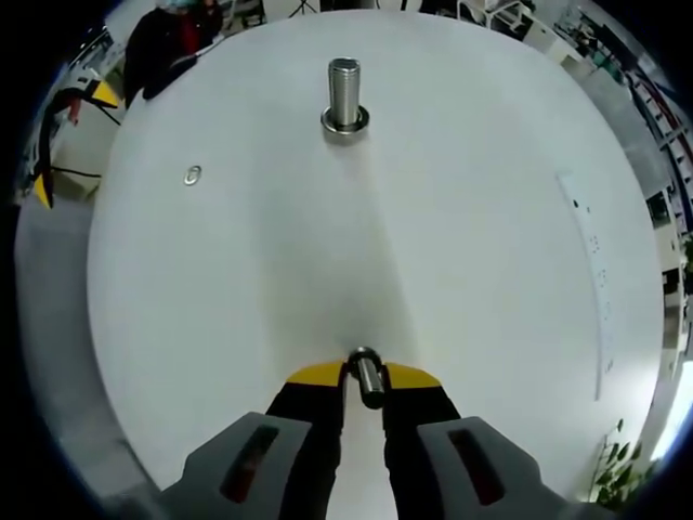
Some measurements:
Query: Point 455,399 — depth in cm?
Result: 12.9 centimeters
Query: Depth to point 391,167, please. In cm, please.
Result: 15.6 centimeters
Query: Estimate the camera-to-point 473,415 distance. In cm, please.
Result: 12.7 centimeters
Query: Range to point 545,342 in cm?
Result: 13.8 centimeters
